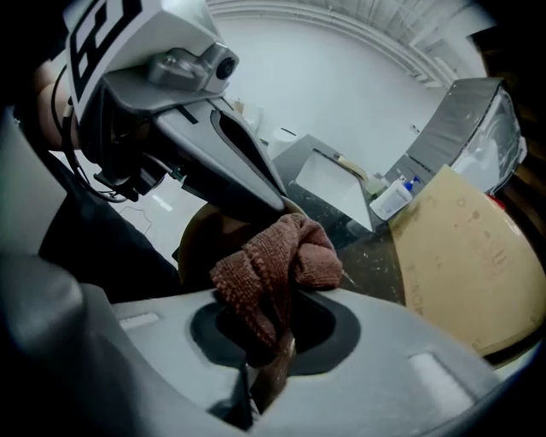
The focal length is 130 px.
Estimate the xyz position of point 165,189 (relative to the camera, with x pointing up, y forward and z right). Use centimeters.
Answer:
(34.5, 136.3, -143.9)

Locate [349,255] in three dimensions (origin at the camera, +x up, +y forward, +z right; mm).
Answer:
(-85, 248, 156)

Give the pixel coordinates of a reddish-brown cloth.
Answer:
(275, 259)

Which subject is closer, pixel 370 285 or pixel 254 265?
pixel 254 265

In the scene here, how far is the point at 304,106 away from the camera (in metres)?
1.821

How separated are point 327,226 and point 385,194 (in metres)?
0.324

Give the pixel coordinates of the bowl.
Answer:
(197, 244)

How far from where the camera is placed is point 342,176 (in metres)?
0.555

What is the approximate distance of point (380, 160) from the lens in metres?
1.886

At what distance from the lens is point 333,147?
6.867ft

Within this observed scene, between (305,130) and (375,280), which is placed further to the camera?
(305,130)

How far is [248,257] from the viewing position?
0.078 m

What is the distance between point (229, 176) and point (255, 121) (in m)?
2.742

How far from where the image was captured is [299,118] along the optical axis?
1986 mm

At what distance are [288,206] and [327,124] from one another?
8.283 ft

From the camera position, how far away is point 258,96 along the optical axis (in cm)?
191.8

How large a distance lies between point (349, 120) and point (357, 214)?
7.471 feet

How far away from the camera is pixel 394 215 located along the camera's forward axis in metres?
0.413
